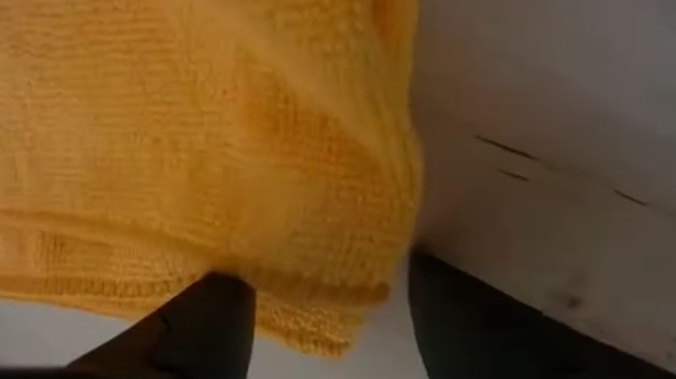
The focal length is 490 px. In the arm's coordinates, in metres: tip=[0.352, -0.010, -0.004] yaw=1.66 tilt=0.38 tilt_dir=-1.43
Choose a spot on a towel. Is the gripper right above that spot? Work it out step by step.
Towel: at (111, 127)
Spot straight below the gripper: (344, 278)
Gap right in the image ≈ -0.050 m
Gap up in the image ≈ 0.033 m
Image right, in the arm's axes = (cos(yaw), sin(yaw)) = (cos(1.66), sin(1.66)) = (-0.089, 0.996)
Image up, in the arm's axes = (-sin(yaw), cos(yaw)) = (-0.996, -0.089)
Move = gap right × image right + gap up × image up = -0.050 × (-0.089, 0.996) + 0.033 × (-0.996, -0.089) = (-0.028, -0.053) m
Target = tip + move = (0.352, -0.010) + (-0.028, -0.053) = (0.324, -0.063) m
Distance to move = √((-0.028)² + (-0.053)²) = 0.060 m
Lined up (within 0.02 m)? 0.060 ≥ 0.02, so no
